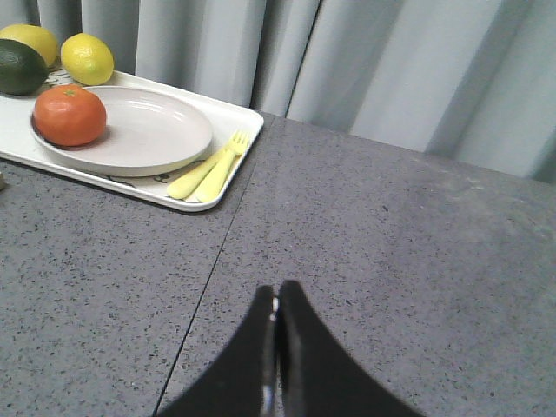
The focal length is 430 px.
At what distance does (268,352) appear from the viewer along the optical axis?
80 millimetres

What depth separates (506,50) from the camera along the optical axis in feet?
1.980

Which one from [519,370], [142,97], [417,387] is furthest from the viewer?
[142,97]

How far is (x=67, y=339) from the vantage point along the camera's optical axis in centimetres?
29.2

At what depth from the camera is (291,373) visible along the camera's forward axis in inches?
2.95

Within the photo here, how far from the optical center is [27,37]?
1.865 ft

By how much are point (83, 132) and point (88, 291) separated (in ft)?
0.649

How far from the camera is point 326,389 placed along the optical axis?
2.63 inches

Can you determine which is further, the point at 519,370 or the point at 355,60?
the point at 355,60

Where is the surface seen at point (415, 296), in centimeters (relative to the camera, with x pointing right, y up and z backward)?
(13.0, -9.1, -39.7)

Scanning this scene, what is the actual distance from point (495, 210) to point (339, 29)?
32.0 cm

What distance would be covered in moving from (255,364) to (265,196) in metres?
0.404

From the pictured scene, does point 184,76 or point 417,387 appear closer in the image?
point 417,387

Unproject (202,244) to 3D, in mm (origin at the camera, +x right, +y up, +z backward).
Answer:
(-67, -42, -393)

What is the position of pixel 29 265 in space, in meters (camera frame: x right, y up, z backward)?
(-0.191, -0.052, -0.335)

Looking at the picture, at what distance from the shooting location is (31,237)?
35.9 cm

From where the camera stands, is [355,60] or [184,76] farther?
[184,76]

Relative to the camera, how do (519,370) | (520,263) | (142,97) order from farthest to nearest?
(142,97) > (520,263) > (519,370)

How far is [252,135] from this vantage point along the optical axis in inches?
22.61

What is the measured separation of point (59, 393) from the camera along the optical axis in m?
0.262

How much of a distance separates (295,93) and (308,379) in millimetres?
618

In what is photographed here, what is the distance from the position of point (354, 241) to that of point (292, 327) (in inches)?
14.46

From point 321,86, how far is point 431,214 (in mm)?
252
